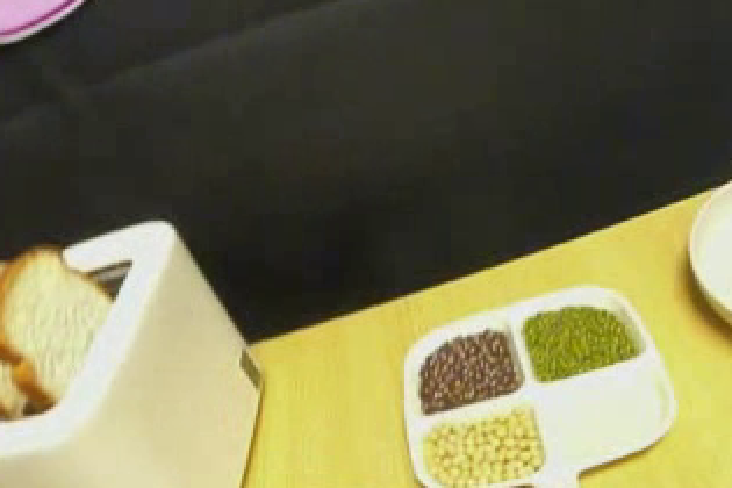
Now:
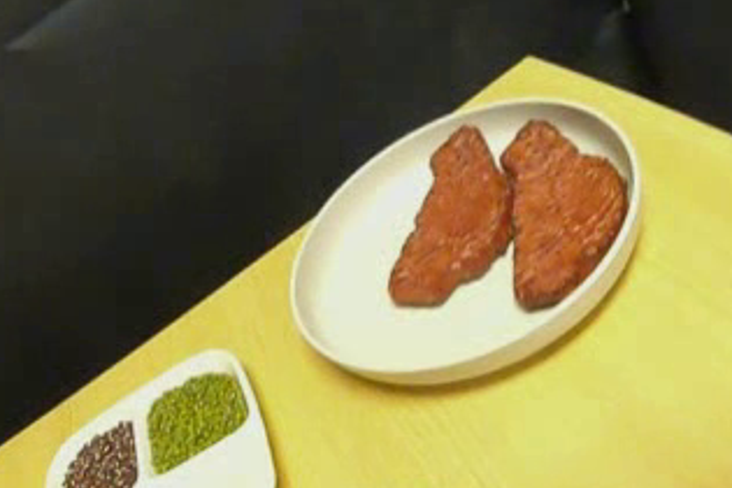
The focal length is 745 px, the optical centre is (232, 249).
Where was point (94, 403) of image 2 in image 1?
[447, 308]
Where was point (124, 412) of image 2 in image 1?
[491, 322]
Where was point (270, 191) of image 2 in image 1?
[612, 169]
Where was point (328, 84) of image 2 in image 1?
[688, 94]
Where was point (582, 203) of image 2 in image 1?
out of view
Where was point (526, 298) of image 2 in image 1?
out of view
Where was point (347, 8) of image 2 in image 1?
[723, 34]
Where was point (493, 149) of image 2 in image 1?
out of view
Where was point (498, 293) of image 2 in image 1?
out of view
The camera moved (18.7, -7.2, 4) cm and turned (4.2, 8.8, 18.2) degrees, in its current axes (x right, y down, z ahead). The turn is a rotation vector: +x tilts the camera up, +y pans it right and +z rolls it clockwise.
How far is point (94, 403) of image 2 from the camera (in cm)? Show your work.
In image 1: (447, 308)
Lens distortion: too large to triangulate
Depth by eye ≈ 50.9 cm
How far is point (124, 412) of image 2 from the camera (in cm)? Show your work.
In image 1: (491, 322)
Lens distortion: too large to triangulate
Depth by eye ≈ 45.6 cm
